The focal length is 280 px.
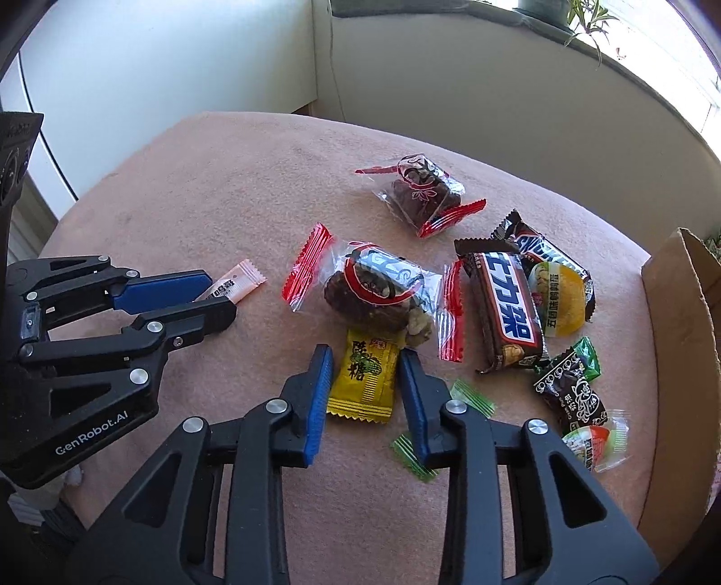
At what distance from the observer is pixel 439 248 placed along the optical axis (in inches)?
6.13

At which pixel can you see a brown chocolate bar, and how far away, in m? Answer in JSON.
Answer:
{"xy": [505, 306], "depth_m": 0.114}

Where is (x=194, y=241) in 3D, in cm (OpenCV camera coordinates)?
(-11.1, -2.8, 15.9)

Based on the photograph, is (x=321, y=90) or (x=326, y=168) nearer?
(x=326, y=168)

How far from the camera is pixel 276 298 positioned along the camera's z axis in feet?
0.45

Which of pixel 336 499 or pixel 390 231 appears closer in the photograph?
pixel 336 499

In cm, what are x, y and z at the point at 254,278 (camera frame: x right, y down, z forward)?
(-5.8, -0.3, 14.3)

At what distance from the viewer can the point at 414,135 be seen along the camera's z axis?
0.58 metres

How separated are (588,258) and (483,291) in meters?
0.12

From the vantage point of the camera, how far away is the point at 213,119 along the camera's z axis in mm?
280

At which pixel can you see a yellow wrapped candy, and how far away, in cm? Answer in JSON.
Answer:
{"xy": [365, 378], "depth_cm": 10.9}

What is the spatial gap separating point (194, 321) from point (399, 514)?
0.12 m

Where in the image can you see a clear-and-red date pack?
(383,288)

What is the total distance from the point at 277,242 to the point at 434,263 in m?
0.09

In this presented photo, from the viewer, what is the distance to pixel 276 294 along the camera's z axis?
0.14m

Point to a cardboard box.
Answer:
(676, 338)

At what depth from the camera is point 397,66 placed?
46.2 cm

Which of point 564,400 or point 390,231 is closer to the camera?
point 564,400

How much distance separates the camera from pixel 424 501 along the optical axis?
0.09 m

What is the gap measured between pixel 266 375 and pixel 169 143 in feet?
1.07

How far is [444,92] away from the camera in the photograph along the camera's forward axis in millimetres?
467

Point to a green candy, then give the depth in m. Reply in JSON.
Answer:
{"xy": [471, 396], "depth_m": 0.110}
